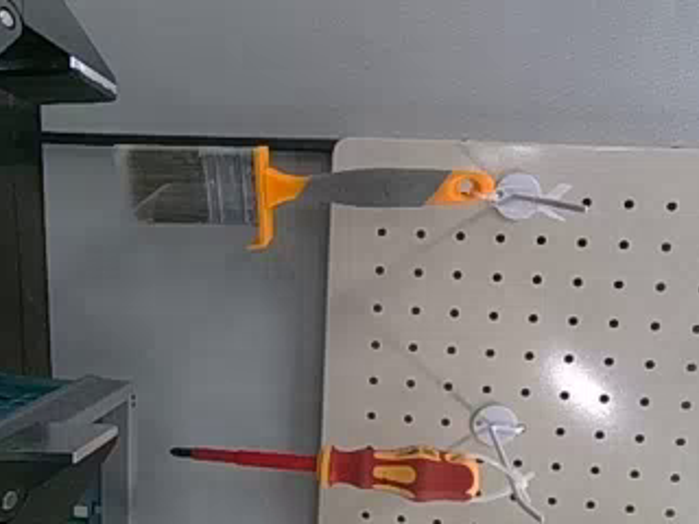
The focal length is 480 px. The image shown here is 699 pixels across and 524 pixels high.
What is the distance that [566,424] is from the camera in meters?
0.36

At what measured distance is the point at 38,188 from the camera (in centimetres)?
40.4

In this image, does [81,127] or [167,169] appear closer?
[167,169]

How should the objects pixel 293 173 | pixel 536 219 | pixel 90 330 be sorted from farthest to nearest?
pixel 90 330, pixel 293 173, pixel 536 219

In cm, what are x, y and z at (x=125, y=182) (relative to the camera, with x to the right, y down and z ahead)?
(-14.1, -5.0, 29.6)

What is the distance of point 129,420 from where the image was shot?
0.972 feet

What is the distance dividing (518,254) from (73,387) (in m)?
0.31

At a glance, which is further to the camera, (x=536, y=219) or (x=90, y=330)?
(x=90, y=330)

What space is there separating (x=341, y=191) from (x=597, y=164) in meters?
0.19

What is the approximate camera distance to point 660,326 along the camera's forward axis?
345 millimetres

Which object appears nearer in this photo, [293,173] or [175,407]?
[293,173]

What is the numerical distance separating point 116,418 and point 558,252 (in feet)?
1.05

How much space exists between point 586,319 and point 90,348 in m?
0.41

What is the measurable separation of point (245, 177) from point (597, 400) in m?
0.30

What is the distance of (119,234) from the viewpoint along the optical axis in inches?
15.98

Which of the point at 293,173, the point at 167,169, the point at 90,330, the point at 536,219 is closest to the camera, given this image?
the point at 167,169

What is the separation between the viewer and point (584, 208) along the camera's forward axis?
0.34 metres

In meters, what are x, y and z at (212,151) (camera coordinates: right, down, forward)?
(-0.084, -0.068, 0.289)

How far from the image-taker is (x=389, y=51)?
1.210 ft

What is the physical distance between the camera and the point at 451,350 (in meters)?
0.36

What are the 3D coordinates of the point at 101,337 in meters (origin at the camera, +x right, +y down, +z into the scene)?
(-0.222, 0.068, 0.418)

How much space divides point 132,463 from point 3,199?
0.24m

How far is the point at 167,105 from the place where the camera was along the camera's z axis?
387 millimetres
